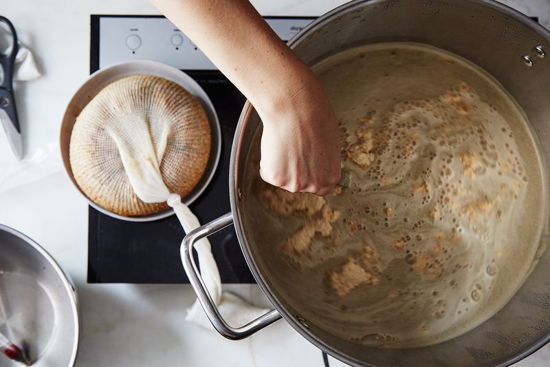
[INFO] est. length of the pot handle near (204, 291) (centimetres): 13
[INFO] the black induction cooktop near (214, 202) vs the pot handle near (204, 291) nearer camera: pot handle
